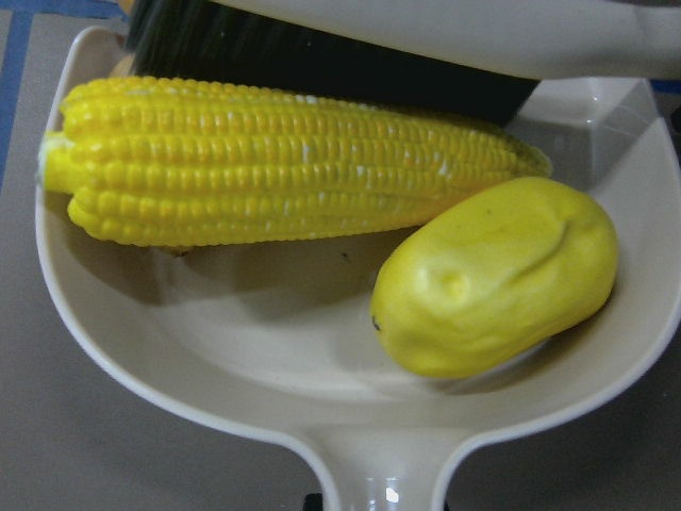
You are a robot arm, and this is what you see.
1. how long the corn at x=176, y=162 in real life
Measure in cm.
14.6
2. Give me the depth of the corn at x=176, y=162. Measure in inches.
5.5
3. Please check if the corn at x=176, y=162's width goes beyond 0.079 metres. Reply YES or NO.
NO.
